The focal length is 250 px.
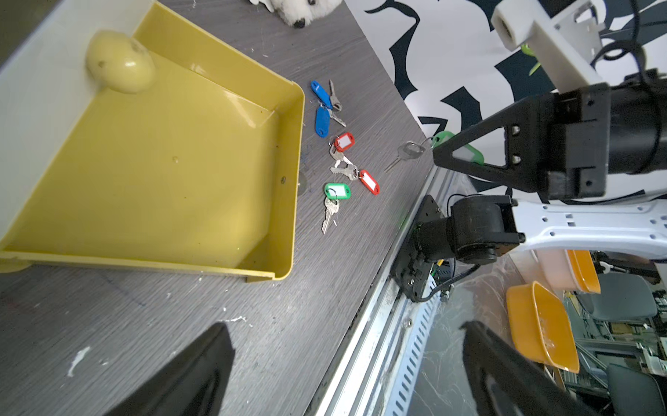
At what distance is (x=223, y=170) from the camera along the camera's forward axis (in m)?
0.261

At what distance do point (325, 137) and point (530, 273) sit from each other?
2.247ft

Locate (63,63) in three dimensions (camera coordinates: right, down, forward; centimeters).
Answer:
(-12.2, -6.2, 11.5)

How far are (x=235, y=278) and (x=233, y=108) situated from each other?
0.178 m

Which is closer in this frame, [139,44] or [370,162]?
[139,44]

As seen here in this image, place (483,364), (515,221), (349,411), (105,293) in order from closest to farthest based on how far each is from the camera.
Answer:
1. (483,364)
2. (105,293)
3. (349,411)
4. (515,221)

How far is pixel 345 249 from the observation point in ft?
1.123

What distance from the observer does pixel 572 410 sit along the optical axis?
0.182ft

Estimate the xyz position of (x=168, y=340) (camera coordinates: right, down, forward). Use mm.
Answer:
(-130, 98, 205)

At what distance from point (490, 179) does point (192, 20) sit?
0.350 metres

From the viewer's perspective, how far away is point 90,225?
19.1 cm

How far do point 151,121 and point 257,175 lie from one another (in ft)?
0.345

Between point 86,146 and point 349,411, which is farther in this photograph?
point 349,411

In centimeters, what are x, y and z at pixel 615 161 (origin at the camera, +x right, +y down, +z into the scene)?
(18.9, -2.9, 15.5)

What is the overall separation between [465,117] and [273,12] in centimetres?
46.9

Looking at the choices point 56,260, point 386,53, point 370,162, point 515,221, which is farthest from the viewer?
point 386,53

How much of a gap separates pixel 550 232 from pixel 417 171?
0.251 meters

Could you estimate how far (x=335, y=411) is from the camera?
0.277 m

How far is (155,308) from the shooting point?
0.670 ft

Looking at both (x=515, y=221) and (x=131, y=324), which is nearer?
(x=131, y=324)

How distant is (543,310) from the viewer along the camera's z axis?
2.069 ft

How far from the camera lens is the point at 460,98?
1.833ft

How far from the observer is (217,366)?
9.5 centimetres
